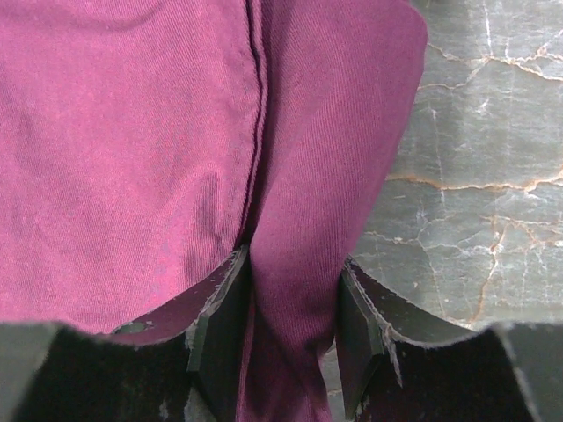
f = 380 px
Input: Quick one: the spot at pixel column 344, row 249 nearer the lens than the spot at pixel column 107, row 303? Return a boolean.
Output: True
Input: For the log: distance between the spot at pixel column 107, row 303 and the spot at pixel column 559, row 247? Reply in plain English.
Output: Straight-line distance, the spot at pixel column 107, row 303 to the spot at pixel column 559, row 247: 19.7 centimeters.
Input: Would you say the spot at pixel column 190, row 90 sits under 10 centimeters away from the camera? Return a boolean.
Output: False
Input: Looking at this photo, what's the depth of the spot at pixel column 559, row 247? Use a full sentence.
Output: Measured from the camera, the spot at pixel column 559, row 247 is 15.6 centimeters away.
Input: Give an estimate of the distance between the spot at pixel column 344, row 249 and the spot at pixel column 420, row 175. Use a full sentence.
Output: Measured point to point, the spot at pixel column 344, row 249 and the spot at pixel column 420, row 175 are 6.7 centimeters apart.
